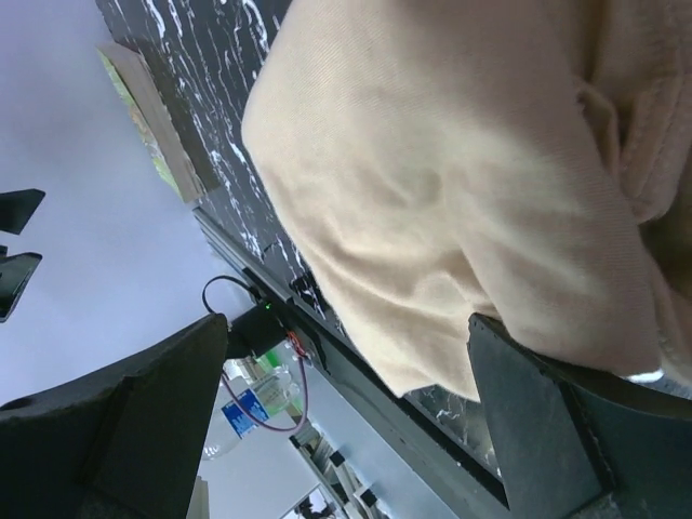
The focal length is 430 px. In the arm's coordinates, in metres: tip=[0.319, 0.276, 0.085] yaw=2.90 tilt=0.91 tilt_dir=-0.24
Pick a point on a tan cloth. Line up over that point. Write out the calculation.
Tan cloth: at (462, 157)
Where the gripper would land: (415, 272)
Offset right in the image ≈ 0.009 m
Offset up in the image ≈ 0.059 m
Image right, in the arm's axes = (cos(yaw), sin(yaw)) = (cos(2.90), sin(2.90)) = (-0.971, 0.239)
Image up, in the arm's axes = (-sin(yaw), cos(yaw)) = (-0.239, -0.971)
Move = offset right × image right + offset up × image up = 0.009 × (-0.971, 0.239) + 0.059 × (-0.239, -0.971) = (-0.023, -0.055) m
Goal = tip + move = (0.319, 0.276) + (-0.023, -0.055) = (0.296, 0.221) m
Length of the move = √((-0.023)² + (-0.055)²) = 0.060 m
Lined up before moving (within 0.02 m)? 0.060 ≥ 0.02, so no
